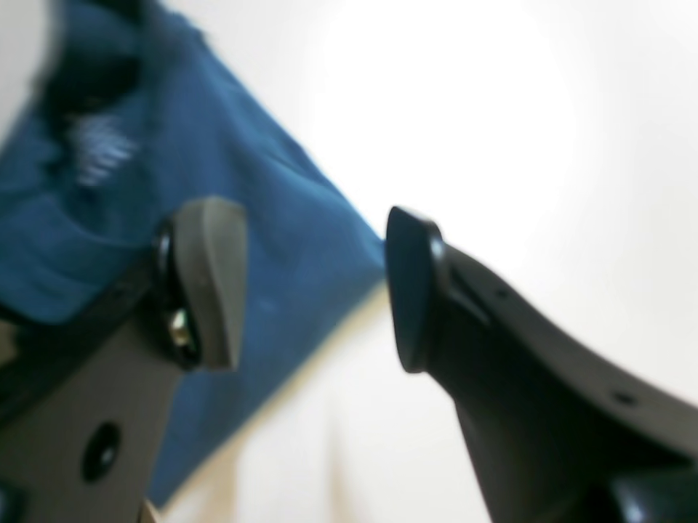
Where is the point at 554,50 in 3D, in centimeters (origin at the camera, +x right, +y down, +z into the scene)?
(11.5, -11.9, 23.5)

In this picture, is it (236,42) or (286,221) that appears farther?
(236,42)

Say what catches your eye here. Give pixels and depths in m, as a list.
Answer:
- blue cloth [254,181]: 0.165 m

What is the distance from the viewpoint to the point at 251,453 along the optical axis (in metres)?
0.204

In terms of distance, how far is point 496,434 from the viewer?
75 mm

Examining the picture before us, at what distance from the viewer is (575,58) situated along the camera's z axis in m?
0.234

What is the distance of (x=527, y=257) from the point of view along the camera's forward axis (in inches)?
8.60

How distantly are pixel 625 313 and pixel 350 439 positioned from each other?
0.154 meters

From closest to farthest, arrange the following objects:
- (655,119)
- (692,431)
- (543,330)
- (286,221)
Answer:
1. (692,431)
2. (543,330)
3. (286,221)
4. (655,119)

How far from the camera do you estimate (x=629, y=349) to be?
0.694 ft

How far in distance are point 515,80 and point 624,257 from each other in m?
0.111

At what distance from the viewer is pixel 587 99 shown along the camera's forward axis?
0.756 feet

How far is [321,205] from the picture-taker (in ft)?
0.539

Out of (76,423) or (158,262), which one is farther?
(158,262)

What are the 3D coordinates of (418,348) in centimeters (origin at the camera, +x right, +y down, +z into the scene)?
(1.6, 2.0, 9.3)

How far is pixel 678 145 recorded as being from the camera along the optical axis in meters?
0.226

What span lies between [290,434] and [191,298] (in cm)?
14.5

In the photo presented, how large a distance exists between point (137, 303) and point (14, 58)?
0.280 metres
